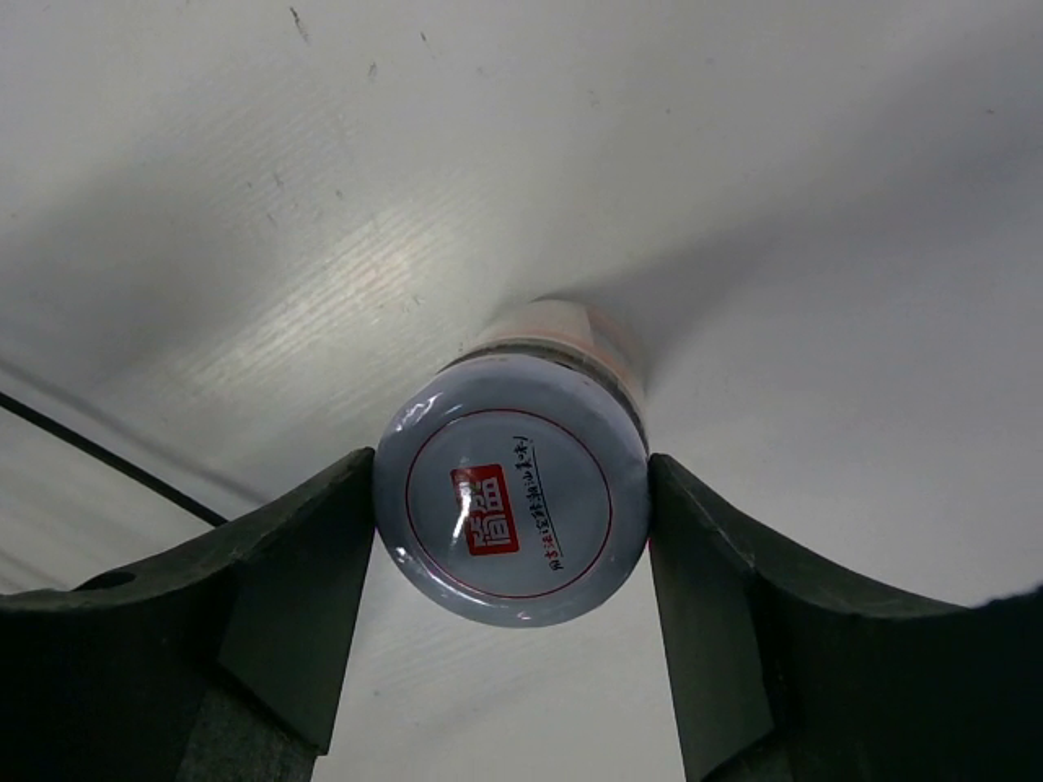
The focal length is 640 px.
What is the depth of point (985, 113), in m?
0.195
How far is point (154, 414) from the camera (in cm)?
25.9
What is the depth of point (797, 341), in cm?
22.0
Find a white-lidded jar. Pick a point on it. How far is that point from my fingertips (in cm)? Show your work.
Where the fingertips would meet: pixel (512, 467), depth ≈ 14.9 cm
White-lidded jar: pixel (512, 465), depth ≈ 13.2 cm
Forward = object depth - fingertip depth = 13.2 - 14.9 = -1.7 cm
Right of the fingertips ≈ 0.1 cm
Down from the fingertips ≈ -0.3 cm
Total distance = √(forward² + right² + down²) = √((-1.7)² + 0.1² + (-0.3)²) = 1.7 cm
